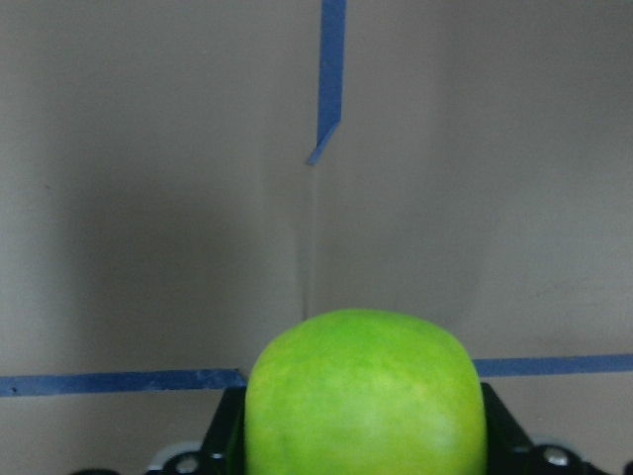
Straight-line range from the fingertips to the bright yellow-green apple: 3.2 cm.
